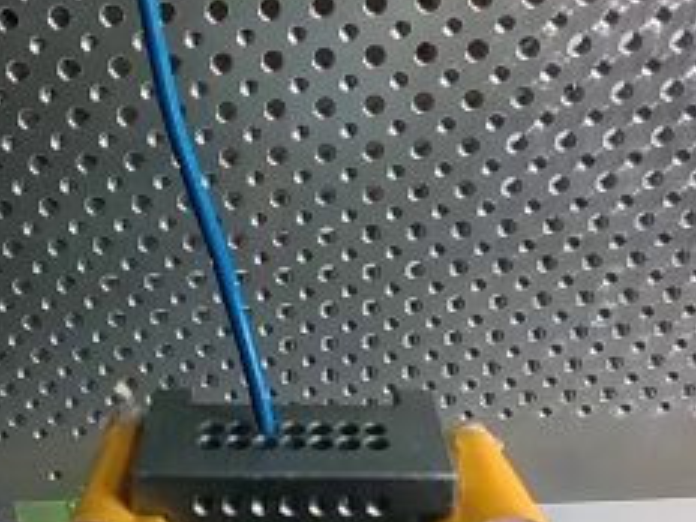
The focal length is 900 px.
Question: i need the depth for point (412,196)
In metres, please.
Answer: 0.40m.

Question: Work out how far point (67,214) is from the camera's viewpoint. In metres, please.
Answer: 0.39m.

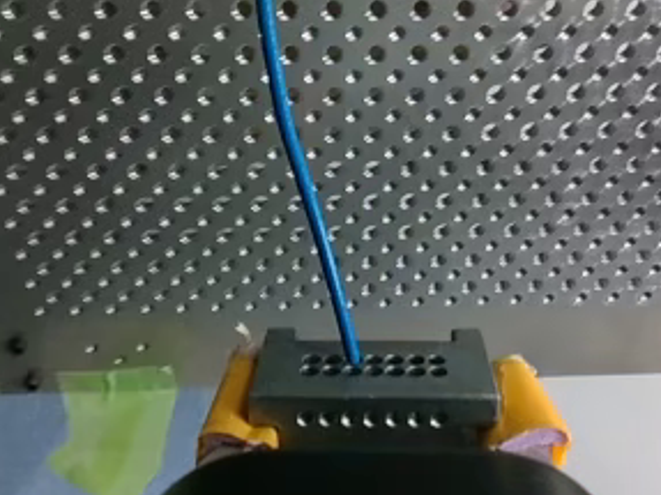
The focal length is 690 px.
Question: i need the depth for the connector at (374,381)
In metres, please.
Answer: 0.12m.

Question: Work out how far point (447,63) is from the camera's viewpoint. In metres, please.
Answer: 0.33m.

